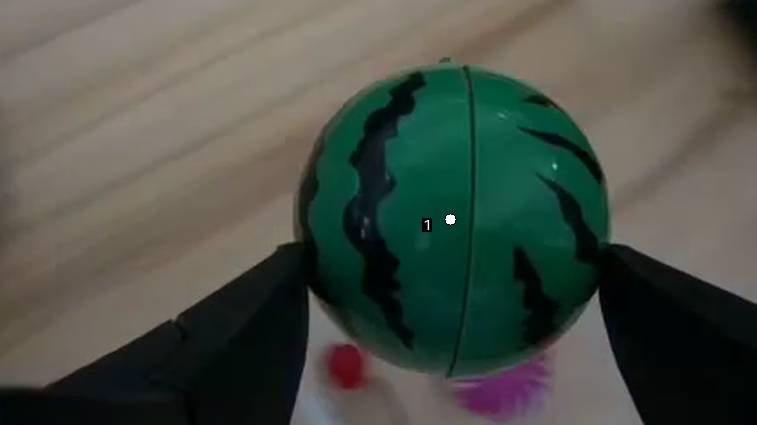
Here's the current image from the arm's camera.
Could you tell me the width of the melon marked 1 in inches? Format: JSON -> {"answer_in": 2.1}
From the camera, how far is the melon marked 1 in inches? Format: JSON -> {"answer_in": 3.5}
